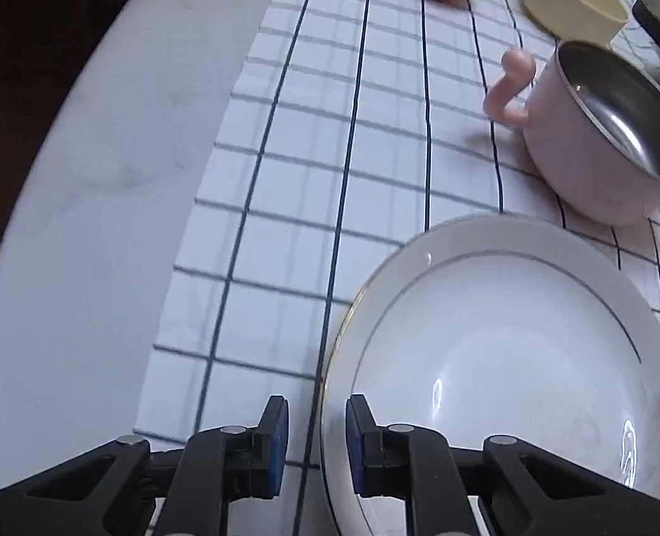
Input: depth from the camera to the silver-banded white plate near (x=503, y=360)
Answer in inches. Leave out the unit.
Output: 8.1
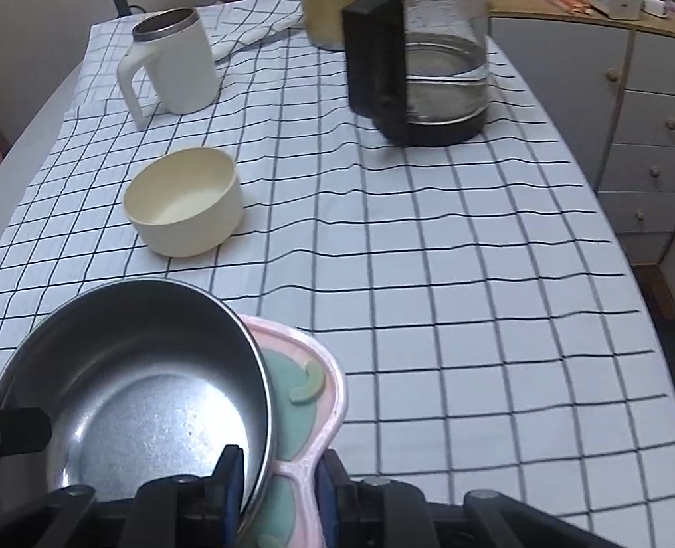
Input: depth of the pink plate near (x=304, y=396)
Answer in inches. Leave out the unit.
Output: 5.6
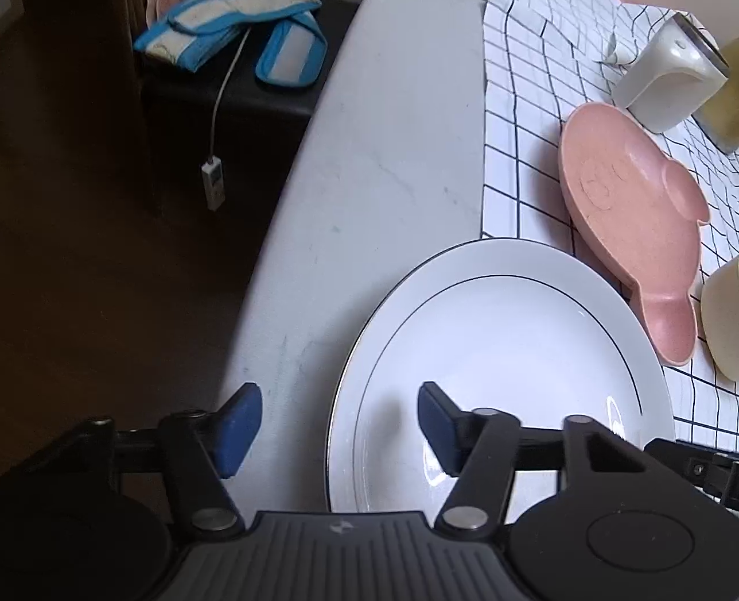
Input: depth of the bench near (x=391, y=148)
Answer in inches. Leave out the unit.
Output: 9.8
